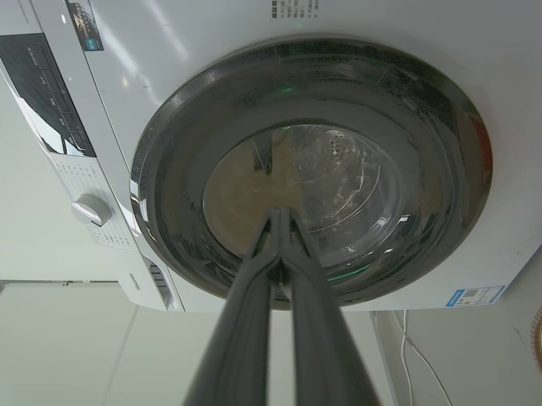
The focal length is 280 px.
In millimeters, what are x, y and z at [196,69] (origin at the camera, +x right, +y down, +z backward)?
(-84, -150, -310)

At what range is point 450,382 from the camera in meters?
0.839

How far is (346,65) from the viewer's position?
0.267m

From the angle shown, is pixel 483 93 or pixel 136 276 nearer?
pixel 483 93

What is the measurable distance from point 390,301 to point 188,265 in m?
0.418

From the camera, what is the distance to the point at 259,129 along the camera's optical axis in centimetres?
32.4

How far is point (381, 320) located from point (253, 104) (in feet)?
4.644

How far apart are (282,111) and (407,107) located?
0.136m

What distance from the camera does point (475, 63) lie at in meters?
0.309

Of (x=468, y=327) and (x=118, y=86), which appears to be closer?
(x=118, y=86)

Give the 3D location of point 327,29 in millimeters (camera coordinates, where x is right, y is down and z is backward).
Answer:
(58, -181, -285)

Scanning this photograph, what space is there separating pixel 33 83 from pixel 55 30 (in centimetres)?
9.3

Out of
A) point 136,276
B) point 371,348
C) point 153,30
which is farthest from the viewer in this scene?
point 371,348

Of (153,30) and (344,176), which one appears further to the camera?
(344,176)

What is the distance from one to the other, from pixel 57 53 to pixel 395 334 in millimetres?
1443

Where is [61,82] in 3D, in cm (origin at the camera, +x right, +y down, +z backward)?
(-26.9, -15.6, -35.4)

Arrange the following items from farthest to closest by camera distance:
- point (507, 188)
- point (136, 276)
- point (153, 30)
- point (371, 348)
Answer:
1. point (371, 348)
2. point (136, 276)
3. point (507, 188)
4. point (153, 30)

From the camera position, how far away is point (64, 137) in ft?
1.335

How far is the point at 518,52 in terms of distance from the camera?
0.304 metres

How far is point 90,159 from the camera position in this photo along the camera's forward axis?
1.389 feet

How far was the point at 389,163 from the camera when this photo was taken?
1.225 ft

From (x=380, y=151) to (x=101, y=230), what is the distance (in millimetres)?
488

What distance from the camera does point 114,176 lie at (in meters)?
0.435
